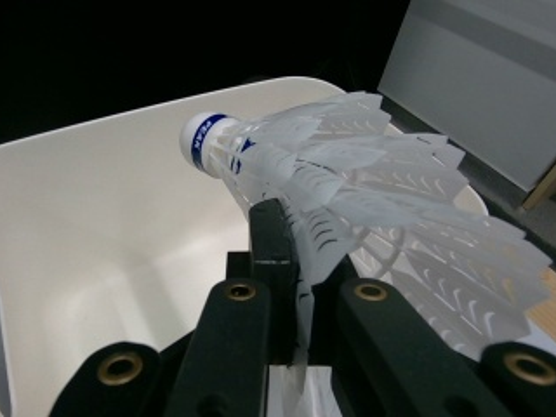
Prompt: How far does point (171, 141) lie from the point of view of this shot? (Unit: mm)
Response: 267 mm

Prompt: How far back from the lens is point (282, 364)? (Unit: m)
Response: 0.078 m

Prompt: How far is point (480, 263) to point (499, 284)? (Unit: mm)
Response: 7 mm

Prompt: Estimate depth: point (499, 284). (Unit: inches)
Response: 4.1 in

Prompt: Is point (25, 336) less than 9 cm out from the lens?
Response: nope

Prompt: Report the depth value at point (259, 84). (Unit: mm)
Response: 275 mm

